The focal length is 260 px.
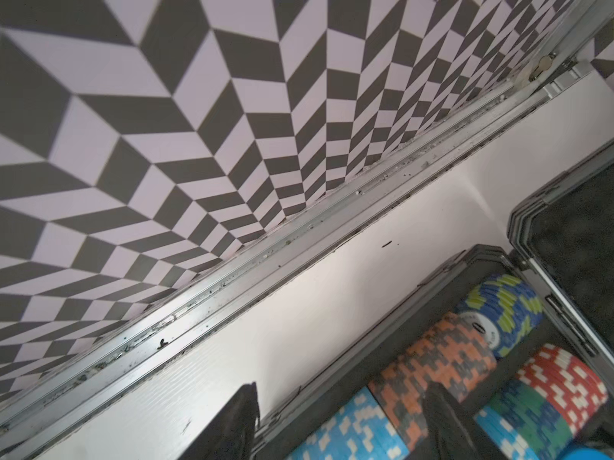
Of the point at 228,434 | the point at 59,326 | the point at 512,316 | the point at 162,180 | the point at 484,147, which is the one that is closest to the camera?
the point at 228,434

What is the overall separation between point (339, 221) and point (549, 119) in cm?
24.5

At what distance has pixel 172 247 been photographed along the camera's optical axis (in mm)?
190

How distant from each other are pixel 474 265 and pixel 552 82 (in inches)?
10.38

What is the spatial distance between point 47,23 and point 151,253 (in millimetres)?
138

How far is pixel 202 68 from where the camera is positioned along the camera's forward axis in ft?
0.32

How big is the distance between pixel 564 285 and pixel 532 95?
23.4 centimetres

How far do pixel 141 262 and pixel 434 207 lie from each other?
9.83 inches

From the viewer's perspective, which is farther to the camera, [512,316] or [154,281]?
[154,281]

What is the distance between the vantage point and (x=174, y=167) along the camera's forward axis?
0.428ft

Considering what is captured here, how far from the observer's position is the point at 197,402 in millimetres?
230

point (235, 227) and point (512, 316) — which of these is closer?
point (512, 316)

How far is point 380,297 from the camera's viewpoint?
0.23 m

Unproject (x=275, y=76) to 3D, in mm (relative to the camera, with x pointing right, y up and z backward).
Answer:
(-14, 66, -120)

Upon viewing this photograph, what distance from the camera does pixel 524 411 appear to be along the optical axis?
5.75 inches

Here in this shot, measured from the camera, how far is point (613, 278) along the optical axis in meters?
0.17

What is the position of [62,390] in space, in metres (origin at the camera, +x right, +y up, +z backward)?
(-0.213, -0.131, -0.229)

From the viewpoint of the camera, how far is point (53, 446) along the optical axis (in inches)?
8.85

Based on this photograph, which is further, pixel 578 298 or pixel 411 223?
pixel 411 223

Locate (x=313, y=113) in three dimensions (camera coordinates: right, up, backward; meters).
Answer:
(0.004, 0.066, -0.157)

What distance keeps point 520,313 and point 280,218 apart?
0.20 metres

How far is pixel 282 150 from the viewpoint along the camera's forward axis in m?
0.17

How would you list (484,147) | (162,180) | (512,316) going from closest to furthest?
(162,180), (512,316), (484,147)
